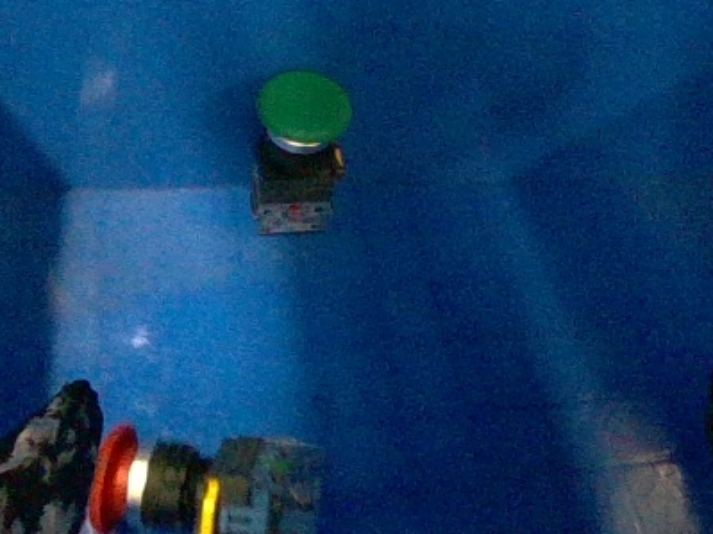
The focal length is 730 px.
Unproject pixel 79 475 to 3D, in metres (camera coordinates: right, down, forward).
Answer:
(-0.035, 0.026, 0.092)

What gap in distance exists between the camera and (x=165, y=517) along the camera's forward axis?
24.3 centimetres

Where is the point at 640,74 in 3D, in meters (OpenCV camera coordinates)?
(0.130, -0.089, 0.329)

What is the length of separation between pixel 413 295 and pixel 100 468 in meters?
0.152

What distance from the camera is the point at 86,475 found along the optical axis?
95 mm

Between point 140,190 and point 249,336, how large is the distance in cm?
9.0

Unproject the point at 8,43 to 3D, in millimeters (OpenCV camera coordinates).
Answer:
(-128, -82, 260)

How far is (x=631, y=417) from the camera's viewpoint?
322 millimetres

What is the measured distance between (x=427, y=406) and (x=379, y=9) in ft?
0.532

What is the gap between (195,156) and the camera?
325mm

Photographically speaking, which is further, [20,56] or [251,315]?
[251,315]

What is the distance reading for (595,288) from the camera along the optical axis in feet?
1.158

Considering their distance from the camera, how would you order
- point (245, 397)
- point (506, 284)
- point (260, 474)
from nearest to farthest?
point (260, 474) < point (245, 397) < point (506, 284)

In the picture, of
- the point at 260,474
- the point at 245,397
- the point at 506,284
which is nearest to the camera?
the point at 260,474

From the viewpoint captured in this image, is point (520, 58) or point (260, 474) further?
point (520, 58)

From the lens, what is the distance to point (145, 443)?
0.278 m

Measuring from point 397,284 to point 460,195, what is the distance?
0.210ft

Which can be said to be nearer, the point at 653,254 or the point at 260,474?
the point at 260,474

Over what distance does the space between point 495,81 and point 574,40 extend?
3.7 centimetres

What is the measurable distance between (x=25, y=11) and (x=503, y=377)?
0.239 metres

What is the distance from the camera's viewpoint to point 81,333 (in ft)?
0.975

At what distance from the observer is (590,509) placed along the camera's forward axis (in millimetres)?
297

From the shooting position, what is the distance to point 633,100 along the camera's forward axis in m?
0.343
